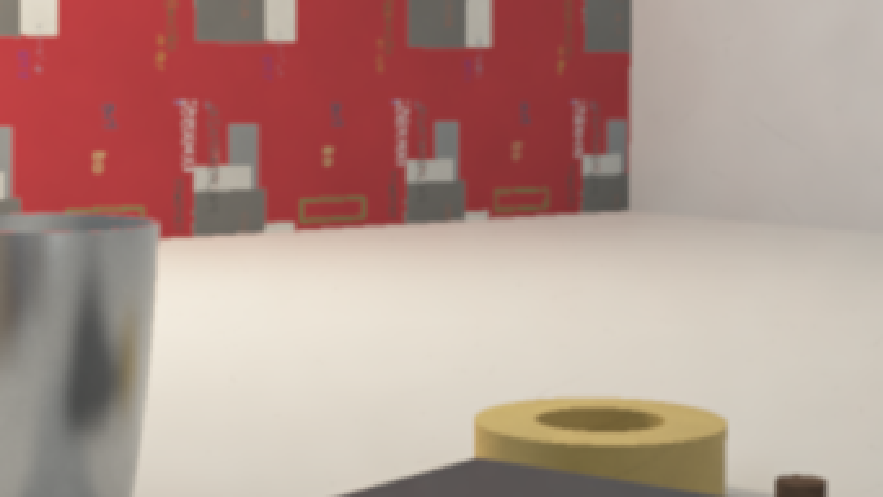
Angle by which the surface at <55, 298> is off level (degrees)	87
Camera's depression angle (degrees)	6
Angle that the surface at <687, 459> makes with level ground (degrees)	90
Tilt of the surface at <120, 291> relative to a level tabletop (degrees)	87
